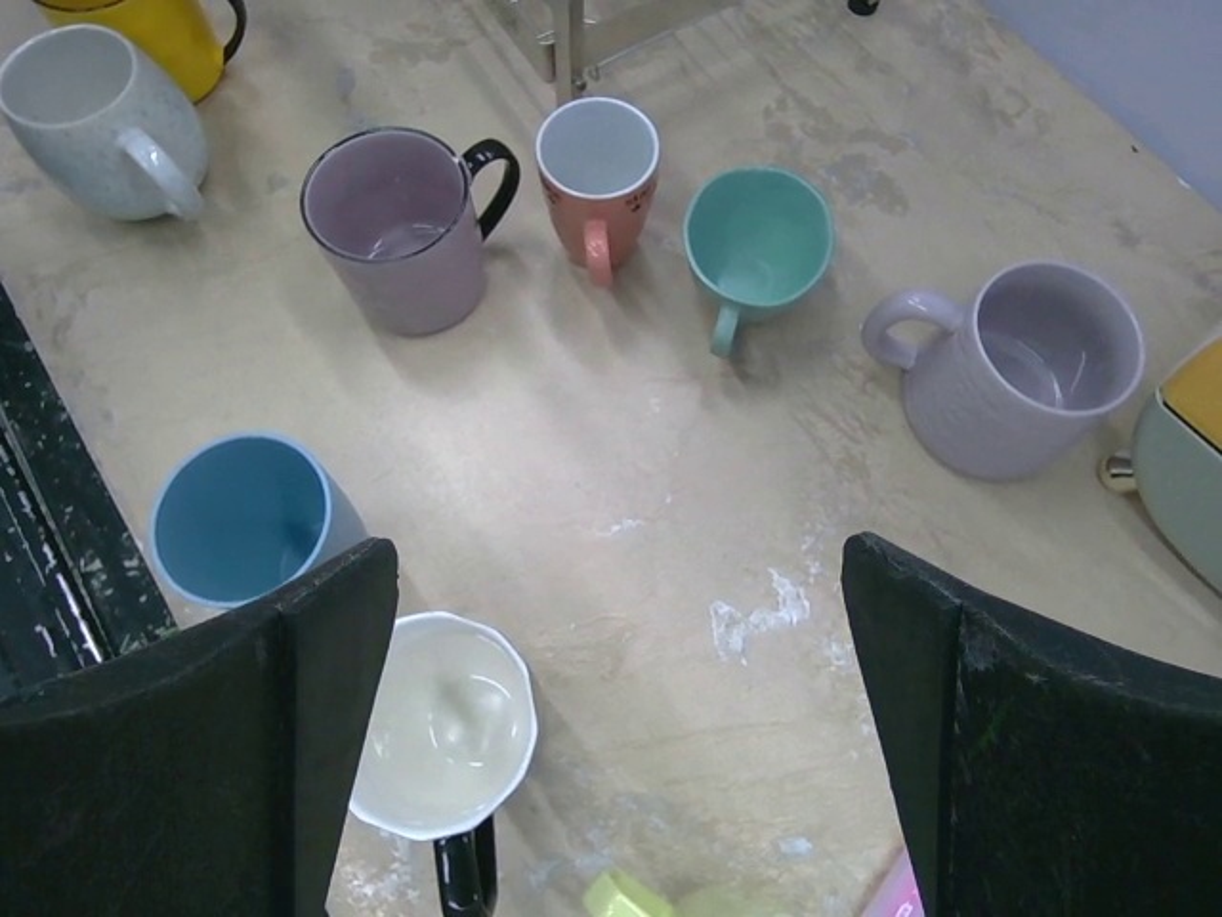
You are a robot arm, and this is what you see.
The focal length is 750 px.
The real-world width of the pale green mug at (757, 228) is close to 8.2 cm.
A string stretched from the blue mug at (249, 514) to the yellow cup at (167, 37) would measure 33.3 cm.
Along the camera's viewing axis, the pale green mug at (757, 228) is 46.6 cm out.
The yellow cup and the blue mug at (249, 514) differ in depth, and the closer of them is the blue mug.
